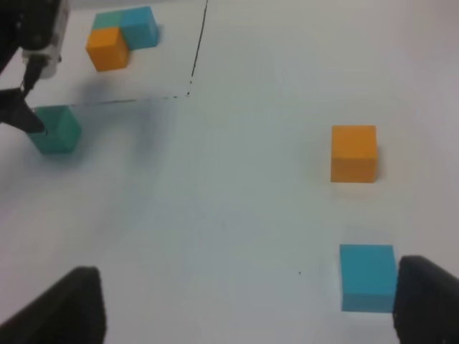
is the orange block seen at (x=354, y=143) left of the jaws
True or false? False
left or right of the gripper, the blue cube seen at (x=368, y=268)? Right
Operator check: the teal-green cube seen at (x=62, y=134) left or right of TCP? Left
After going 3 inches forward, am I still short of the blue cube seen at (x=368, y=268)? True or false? True
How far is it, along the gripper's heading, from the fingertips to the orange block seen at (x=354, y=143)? 10 inches
